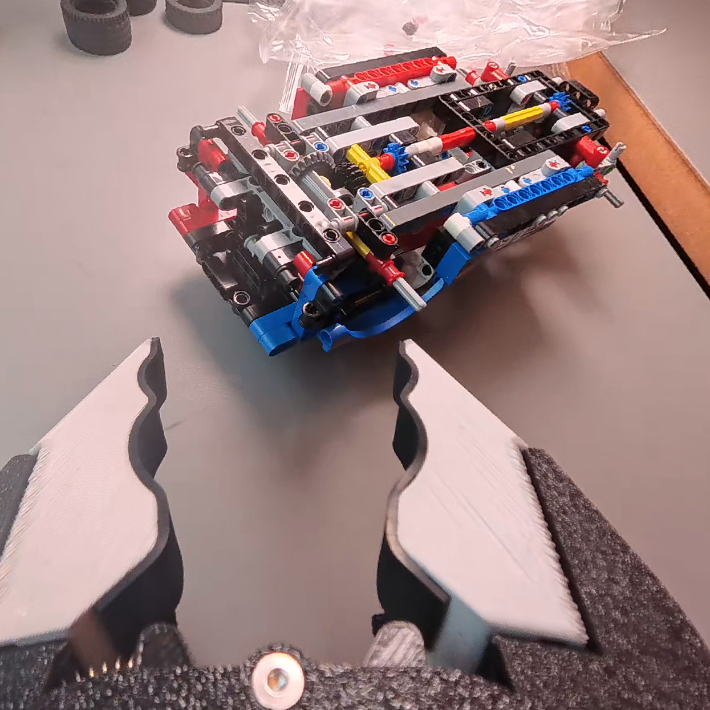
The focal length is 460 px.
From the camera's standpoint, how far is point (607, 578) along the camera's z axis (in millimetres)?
72

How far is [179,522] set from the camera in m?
0.170

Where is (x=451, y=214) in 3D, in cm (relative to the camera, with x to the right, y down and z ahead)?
(3.8, -5.9, 21.3)

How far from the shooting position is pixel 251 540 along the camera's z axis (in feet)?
0.572

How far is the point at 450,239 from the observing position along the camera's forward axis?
20.2 cm

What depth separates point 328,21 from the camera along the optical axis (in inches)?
13.41

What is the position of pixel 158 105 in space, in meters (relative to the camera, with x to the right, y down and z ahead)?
(-0.133, -0.163, 0.297)

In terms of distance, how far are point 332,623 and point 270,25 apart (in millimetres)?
375

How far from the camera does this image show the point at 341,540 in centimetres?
18.5

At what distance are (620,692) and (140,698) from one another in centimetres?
5.6

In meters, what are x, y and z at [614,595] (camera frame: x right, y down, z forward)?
(0.035, 0.034, 0.070)

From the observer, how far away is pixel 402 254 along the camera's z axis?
0.696 feet

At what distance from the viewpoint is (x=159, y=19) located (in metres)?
0.349

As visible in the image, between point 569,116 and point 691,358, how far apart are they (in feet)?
0.501

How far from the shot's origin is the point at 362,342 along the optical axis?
0.794 ft
